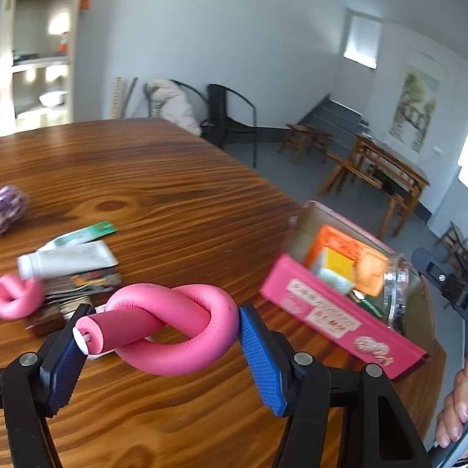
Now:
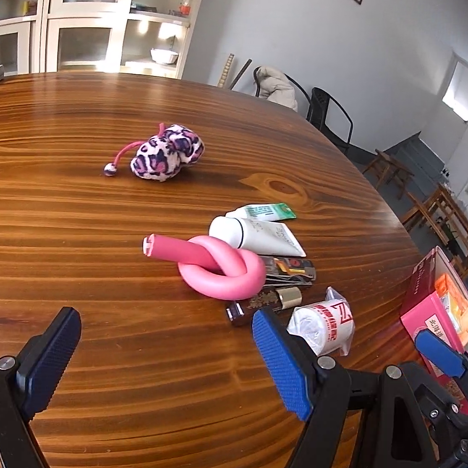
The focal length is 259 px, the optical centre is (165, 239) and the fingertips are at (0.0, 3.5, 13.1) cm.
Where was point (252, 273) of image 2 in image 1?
[25, 295]
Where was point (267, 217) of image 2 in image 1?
[78, 241]
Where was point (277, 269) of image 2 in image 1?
[72, 285]
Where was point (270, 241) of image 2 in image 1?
[67, 263]
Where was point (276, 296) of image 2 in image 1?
[58, 309]
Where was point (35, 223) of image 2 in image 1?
out of view
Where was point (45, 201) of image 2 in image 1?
out of view
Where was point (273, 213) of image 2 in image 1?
[86, 235]
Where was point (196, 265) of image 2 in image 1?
[0, 298]
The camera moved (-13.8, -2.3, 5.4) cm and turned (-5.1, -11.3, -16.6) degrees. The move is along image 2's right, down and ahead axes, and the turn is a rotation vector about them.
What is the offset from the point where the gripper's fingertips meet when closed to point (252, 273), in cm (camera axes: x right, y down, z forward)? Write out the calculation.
Same point in image 1: (25, 295)
Lens distortion: too large to triangulate
Depth by eye ~ 15.8 cm
Right of the camera ~ 5.5 cm
Down from the camera ~ 2.1 cm
Offset = (right, down, depth) - fingertips = (5.5, 2.1, 15.8) - (0.0, 3.5, 13.1) = (5.5, -1.4, 2.7) cm
Would the fingertips close on that exact spot? no
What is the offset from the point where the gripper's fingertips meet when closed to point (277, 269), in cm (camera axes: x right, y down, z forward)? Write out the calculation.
Same point in image 1: (72, 285)
Lens distortion: too large to triangulate
Depth by eye ~ 19.9 cm
Right of the camera ~ 9.2 cm
Down from the camera ~ 2.5 cm
Offset = (right, down, depth) - fingertips = (9.2, 2.5, 19.9) - (0.0, 3.5, 13.1) = (9.2, -1.0, 6.8) cm
Would the fingertips close on that exact spot? no
